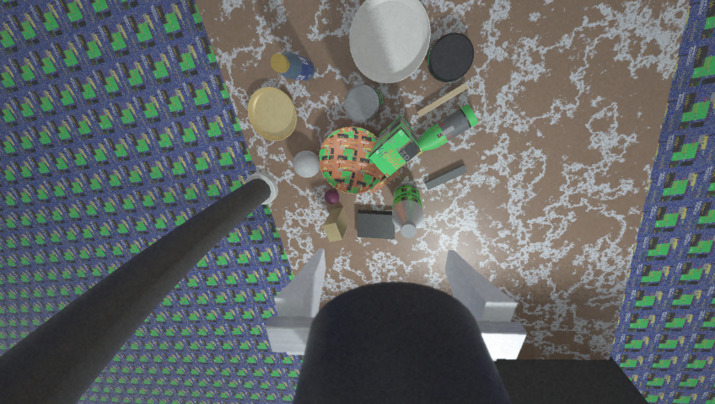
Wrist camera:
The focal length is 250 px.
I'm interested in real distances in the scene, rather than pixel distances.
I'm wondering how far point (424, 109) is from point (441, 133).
About 0.066 meters
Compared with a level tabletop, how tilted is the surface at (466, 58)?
About 1°
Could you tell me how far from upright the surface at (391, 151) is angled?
About 90°
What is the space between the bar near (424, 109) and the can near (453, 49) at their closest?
About 0.014 meters
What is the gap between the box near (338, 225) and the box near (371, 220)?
About 0.027 meters
